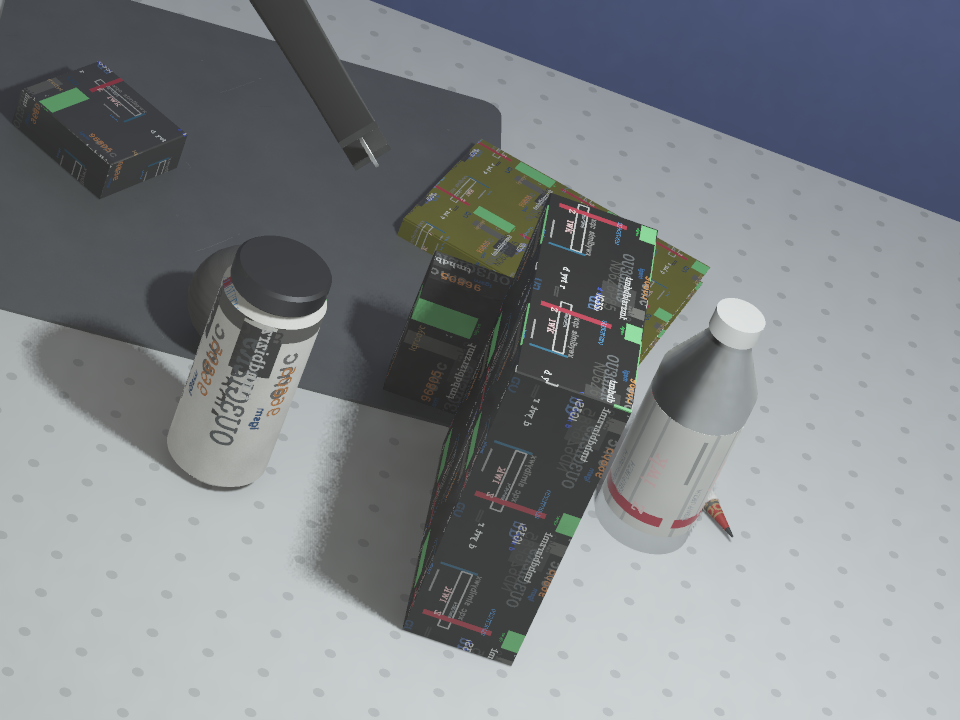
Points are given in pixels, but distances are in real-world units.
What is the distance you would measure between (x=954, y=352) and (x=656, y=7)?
1.241 ft

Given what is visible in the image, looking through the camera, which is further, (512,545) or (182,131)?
(182,131)

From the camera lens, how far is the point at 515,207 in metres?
2.08

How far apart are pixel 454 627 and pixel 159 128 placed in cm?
42.3

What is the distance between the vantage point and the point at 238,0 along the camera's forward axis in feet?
7.19

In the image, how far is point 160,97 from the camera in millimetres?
2073

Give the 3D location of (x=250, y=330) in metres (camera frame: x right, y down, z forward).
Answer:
(-0.127, -0.016, 1.732)

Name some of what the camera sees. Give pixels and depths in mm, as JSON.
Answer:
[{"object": "bottle", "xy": [683, 433], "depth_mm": 1830}]

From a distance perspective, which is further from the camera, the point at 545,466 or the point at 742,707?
the point at 742,707

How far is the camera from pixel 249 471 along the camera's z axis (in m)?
1.80

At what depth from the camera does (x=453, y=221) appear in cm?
204.9

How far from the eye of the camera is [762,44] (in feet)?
7.72

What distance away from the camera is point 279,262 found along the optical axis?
5.709ft

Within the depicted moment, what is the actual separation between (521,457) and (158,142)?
42.2cm

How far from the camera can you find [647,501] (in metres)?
1.86

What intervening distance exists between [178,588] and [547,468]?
0.725ft

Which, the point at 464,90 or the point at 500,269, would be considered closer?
the point at 500,269

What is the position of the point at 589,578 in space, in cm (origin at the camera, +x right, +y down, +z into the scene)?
(6.5, 12.9, 185.6)
